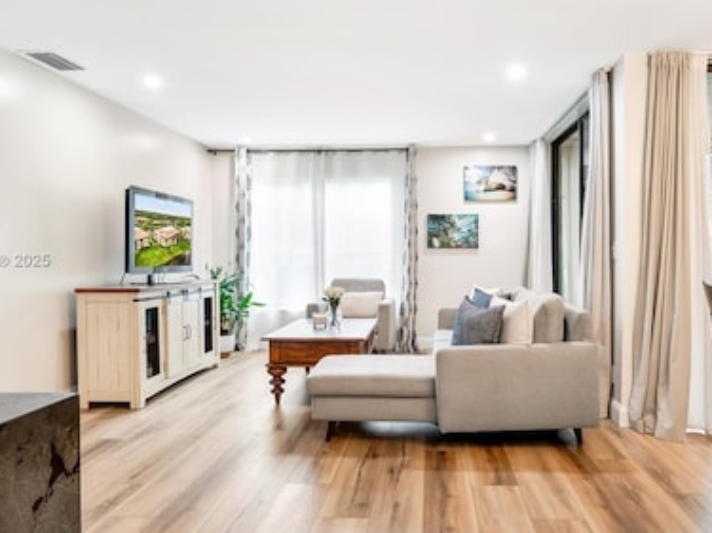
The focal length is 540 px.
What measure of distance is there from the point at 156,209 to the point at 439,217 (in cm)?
313

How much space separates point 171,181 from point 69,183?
5.31 feet

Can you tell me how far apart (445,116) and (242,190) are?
274 cm

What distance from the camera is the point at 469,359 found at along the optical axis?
10.2 feet

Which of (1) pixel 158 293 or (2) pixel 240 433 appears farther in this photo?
(1) pixel 158 293

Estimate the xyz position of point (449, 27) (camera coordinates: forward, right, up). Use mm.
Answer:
(3012, 534, 1349)

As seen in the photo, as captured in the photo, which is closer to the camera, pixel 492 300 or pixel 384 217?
pixel 492 300

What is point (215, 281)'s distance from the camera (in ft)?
19.0

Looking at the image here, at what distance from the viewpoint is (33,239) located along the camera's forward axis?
395cm

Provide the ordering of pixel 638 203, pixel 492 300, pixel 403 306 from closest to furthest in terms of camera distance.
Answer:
pixel 638 203, pixel 492 300, pixel 403 306

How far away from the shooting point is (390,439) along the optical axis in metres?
3.36

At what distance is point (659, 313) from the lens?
3215 mm

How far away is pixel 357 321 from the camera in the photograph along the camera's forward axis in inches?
209

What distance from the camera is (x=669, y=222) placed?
10.5 ft

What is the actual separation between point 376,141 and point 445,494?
449cm

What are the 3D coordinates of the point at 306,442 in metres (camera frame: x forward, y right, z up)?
(3.33, -0.28, -1.06)

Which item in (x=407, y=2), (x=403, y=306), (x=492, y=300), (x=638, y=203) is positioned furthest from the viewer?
(x=403, y=306)

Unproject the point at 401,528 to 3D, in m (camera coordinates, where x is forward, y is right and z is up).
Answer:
(2.23, 0.20, -1.08)

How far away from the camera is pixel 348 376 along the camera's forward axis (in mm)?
3313

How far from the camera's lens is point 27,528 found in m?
0.75

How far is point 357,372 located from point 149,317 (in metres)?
2.00

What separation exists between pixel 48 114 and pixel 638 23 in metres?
3.92
